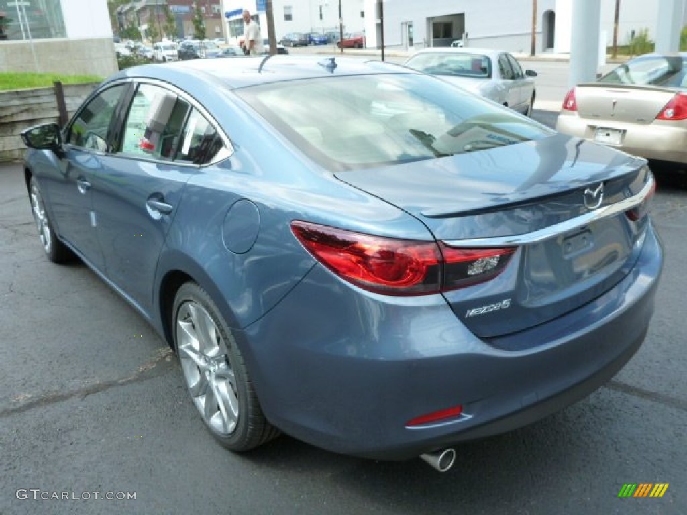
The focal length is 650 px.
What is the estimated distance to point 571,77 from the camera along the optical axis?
38.7ft

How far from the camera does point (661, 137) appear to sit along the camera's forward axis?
21.6 feet

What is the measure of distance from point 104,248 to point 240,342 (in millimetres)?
1715

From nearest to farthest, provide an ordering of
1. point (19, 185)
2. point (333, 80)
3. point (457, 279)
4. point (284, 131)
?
point (457, 279), point (284, 131), point (333, 80), point (19, 185)

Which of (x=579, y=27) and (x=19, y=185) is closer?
(x=19, y=185)

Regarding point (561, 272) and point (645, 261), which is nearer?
point (561, 272)

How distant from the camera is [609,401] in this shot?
120 inches

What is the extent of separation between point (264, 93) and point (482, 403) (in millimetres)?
1619

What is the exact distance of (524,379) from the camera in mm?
2092

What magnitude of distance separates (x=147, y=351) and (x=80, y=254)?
109 centimetres

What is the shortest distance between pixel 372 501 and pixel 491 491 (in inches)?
18.0

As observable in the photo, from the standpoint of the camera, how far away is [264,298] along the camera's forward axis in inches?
88.4

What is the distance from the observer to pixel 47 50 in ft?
54.4

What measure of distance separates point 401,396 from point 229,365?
86cm

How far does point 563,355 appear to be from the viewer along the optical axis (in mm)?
2168

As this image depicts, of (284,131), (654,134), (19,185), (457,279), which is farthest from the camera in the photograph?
(19,185)

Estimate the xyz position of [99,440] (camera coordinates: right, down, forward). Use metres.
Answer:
(-1.10, 0.82, 2.90)

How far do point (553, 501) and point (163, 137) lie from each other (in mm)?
2318

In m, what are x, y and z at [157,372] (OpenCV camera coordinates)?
(-1.01, 0.63, 3.51)

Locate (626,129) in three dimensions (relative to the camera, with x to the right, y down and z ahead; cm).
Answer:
(300, -136, 685)

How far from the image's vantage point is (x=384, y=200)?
2.11 metres

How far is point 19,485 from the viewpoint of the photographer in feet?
8.59

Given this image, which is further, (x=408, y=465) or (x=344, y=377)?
(x=408, y=465)
